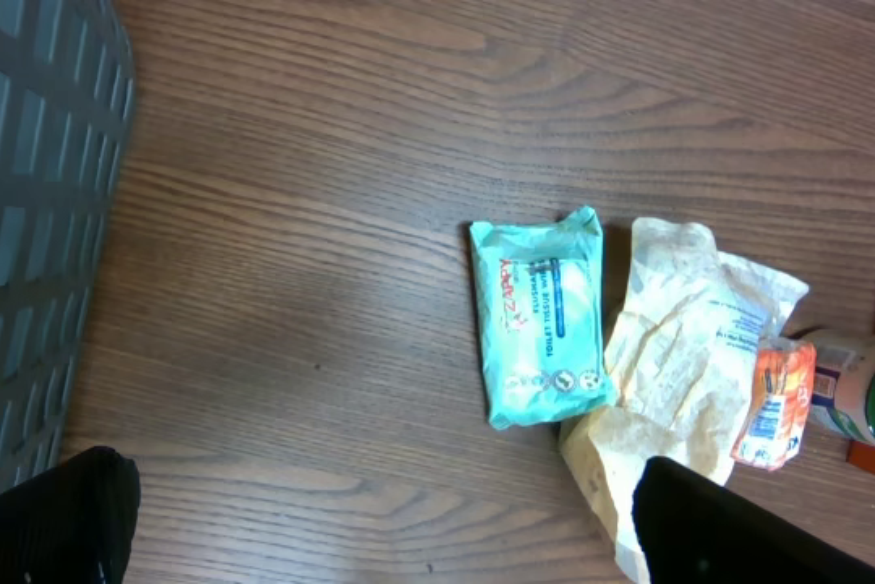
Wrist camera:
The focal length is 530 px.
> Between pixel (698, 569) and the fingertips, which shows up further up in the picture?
the fingertips
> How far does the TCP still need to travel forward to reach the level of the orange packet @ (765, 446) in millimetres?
170
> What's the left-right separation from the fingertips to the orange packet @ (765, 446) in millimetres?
right: 230
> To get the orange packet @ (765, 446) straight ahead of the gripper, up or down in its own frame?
down
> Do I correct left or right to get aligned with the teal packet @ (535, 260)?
right
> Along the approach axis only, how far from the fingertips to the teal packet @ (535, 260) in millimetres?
213
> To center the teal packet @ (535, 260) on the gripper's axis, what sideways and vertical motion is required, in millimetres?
right: 89 and down: 45
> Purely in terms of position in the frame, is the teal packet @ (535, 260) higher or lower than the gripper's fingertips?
higher
